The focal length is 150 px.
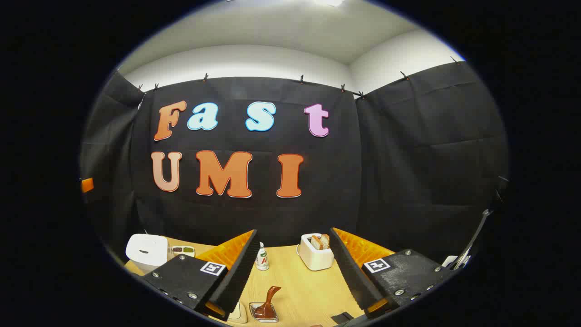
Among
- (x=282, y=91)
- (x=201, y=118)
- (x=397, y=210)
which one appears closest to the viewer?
(x=397, y=210)

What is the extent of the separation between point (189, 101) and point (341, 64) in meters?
1.833

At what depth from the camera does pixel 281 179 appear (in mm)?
853

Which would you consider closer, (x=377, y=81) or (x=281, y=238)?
(x=281, y=238)

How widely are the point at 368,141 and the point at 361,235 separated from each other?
793 millimetres

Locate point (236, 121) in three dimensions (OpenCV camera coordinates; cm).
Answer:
(-34.3, -32.5, 80.5)

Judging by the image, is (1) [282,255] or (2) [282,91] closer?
(1) [282,255]

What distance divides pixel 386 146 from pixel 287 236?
0.954m

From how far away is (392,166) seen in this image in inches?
29.18

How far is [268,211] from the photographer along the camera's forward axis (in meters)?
0.824

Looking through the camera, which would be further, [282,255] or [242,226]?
[242,226]

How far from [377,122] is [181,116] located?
141.6 centimetres

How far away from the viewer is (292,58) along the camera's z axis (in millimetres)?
1118

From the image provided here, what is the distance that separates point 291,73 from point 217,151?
106.5cm

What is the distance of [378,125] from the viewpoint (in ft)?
2.885

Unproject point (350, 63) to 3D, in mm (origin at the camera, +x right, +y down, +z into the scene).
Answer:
(838, -1671, 1403)

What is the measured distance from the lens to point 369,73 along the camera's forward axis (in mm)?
1131

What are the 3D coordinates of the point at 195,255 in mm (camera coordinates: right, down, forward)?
(-547, 565, 525)

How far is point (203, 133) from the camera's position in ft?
2.479

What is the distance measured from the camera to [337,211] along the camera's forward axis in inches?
36.22

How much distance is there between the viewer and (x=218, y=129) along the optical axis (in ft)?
2.560

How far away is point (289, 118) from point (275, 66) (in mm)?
745

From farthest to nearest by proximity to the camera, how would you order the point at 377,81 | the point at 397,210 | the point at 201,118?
1. the point at 377,81
2. the point at 201,118
3. the point at 397,210
